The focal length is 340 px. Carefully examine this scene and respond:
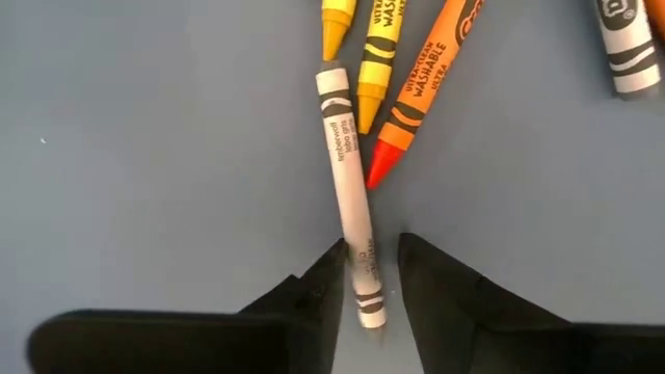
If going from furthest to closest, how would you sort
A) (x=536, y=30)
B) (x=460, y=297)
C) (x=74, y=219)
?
(x=74, y=219) > (x=536, y=30) > (x=460, y=297)

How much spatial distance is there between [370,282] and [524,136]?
59 mm

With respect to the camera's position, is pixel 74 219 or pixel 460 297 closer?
pixel 460 297

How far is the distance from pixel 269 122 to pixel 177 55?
31mm

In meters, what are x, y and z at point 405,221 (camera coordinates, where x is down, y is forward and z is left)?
(0.009, 0.099, -0.021)

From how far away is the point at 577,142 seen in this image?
9.0cm

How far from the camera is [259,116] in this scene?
94 mm

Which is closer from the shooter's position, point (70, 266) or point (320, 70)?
point (320, 70)

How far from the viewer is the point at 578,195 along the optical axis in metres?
0.094

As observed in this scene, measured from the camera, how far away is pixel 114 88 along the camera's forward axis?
0.095 meters

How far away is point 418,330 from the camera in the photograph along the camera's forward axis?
8.6 cm

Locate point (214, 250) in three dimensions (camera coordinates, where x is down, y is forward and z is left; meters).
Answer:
(0.019, 0.105, 0.038)

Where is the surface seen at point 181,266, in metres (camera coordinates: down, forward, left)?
(0.024, 0.108, 0.050)

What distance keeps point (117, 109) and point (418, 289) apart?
97 millimetres

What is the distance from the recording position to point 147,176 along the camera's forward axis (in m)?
0.101

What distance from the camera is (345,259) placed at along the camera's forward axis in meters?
0.095

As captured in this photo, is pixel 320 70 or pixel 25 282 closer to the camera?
pixel 320 70

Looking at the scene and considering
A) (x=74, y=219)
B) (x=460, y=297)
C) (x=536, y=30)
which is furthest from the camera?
(x=74, y=219)

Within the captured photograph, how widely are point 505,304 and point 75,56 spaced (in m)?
0.124

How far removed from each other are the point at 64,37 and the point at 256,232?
76mm

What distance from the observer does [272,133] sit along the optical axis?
0.312 feet

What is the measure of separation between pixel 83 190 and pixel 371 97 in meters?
0.092

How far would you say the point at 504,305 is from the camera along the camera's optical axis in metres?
0.060
